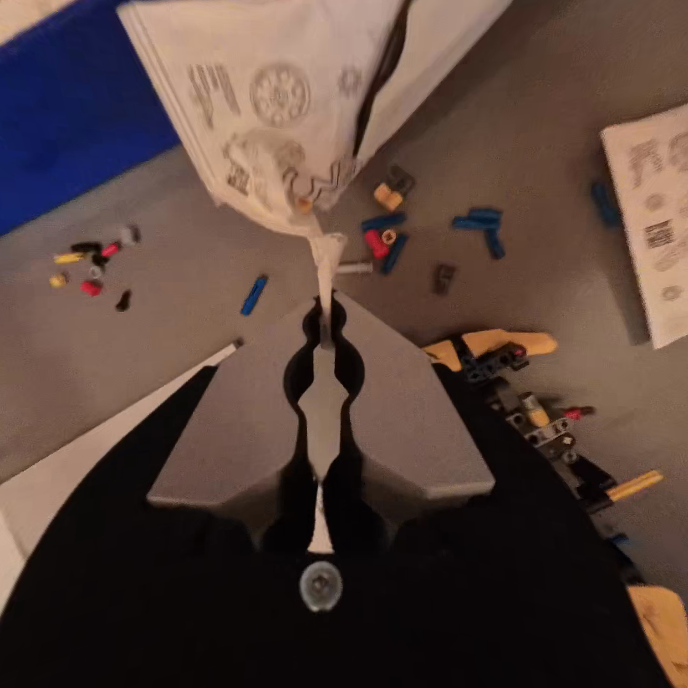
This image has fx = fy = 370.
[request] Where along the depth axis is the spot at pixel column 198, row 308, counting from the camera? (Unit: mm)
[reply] 216 millimetres
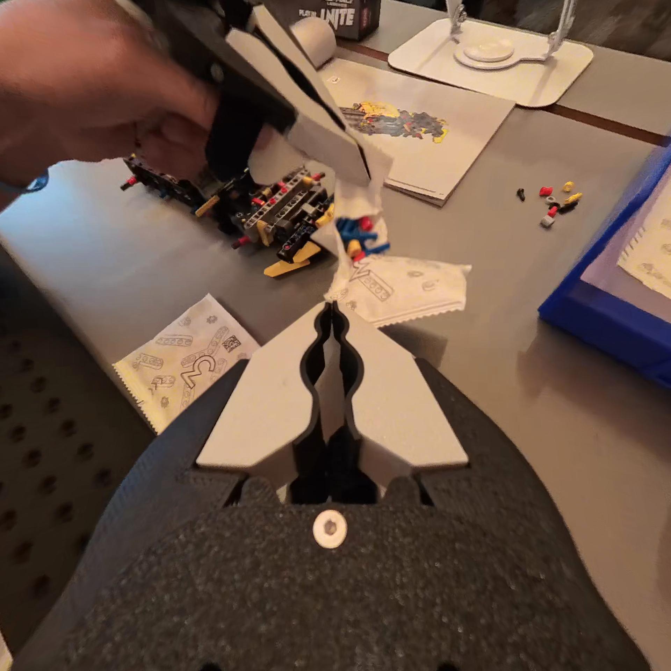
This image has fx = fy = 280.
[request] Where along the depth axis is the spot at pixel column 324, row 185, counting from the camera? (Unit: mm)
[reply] 289 millimetres
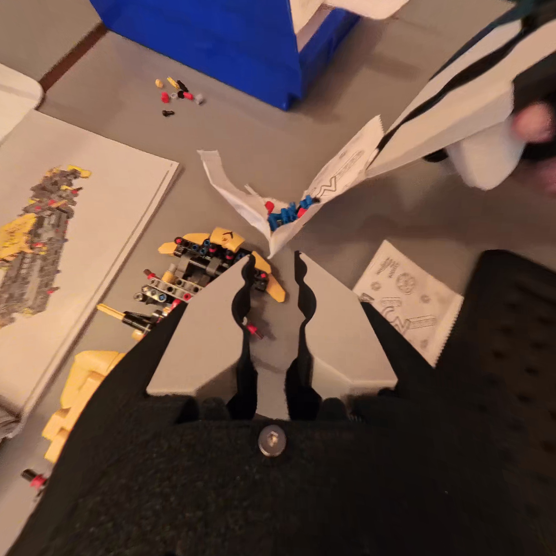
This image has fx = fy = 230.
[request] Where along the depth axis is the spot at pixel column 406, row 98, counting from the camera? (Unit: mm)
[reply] 266 millimetres
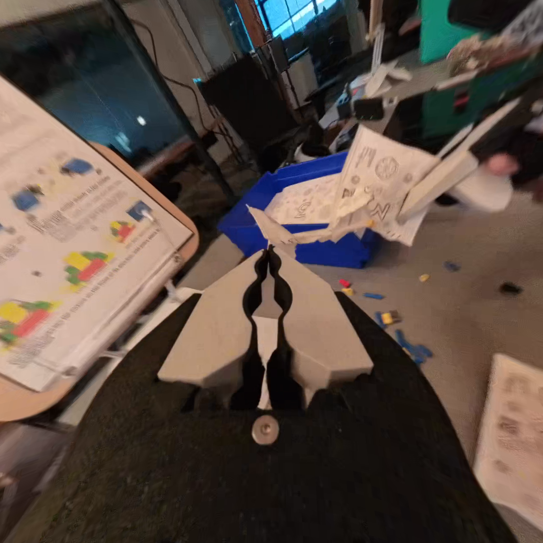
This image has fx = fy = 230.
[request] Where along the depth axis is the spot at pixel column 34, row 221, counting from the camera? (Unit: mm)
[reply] 297 millimetres
